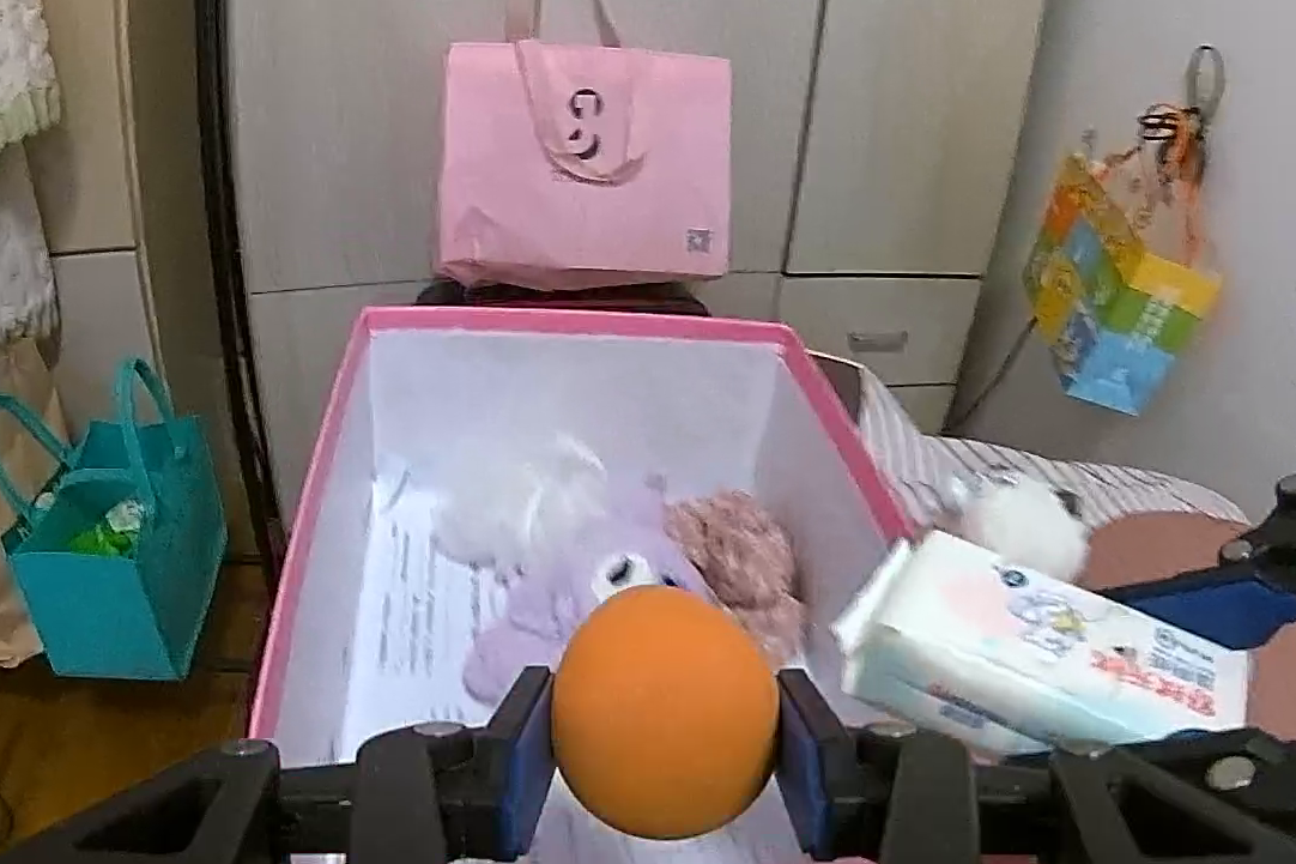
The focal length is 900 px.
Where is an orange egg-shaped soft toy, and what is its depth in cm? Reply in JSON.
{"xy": [661, 690], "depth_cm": 12.8}
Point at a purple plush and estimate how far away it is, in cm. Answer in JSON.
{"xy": [629, 549], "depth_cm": 37.2}
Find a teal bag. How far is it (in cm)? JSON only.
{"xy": [122, 609], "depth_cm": 81.9}
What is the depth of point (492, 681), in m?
0.332
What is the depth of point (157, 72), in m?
0.966
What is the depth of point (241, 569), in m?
1.218
